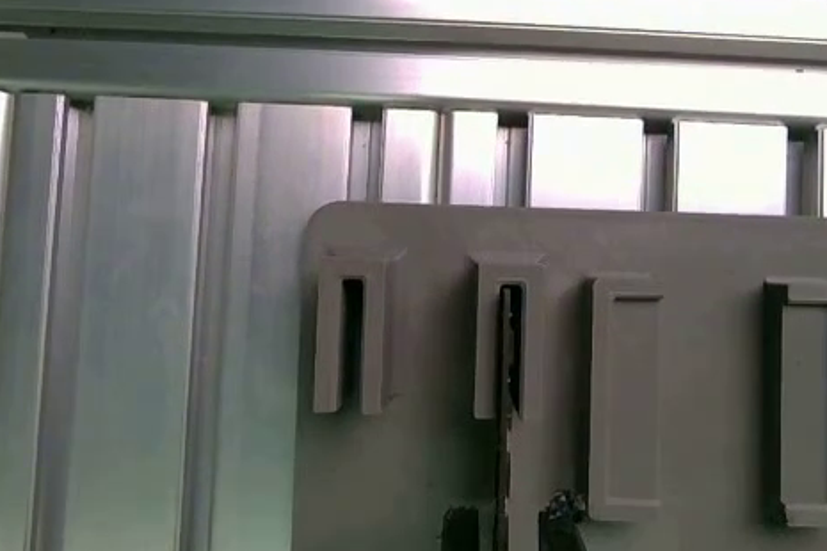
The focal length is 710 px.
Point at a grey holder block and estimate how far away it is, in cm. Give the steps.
Pixel: (811, 313)
Opposite edges: (811, 279), (811, 527)
Size in pixels = 527 - 279 = 248 px
Real size ~ 6.0 cm
Depth = focal length * real size / size in pixels = 710 * 6.0 / 248 = 17.2 cm
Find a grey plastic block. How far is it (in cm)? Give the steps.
Pixel: (625, 299)
Opposite edges: (625, 274), (625, 519)
Size in pixels = 519 - 274 = 245 px
Real size ~ 5.9 cm
Depth = focal length * real size / size in pixels = 710 * 5.9 / 245 = 17.1 cm
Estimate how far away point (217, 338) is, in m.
0.19
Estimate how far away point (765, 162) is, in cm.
19.1
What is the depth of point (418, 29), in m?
0.19
